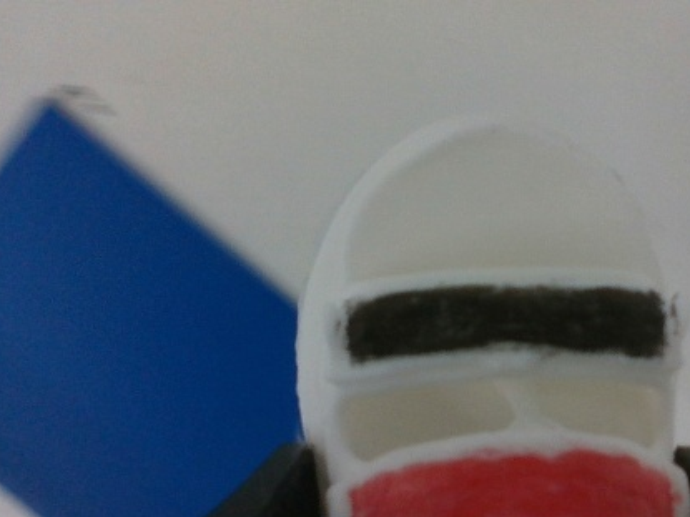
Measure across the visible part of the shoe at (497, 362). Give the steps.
Physical size ≈ 11.0 cm
Endpoints: (298, 362), (679, 362)
Apparent size = 679 − 298 = 381 px
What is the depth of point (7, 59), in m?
0.216
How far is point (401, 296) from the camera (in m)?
0.095
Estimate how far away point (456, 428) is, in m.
0.093
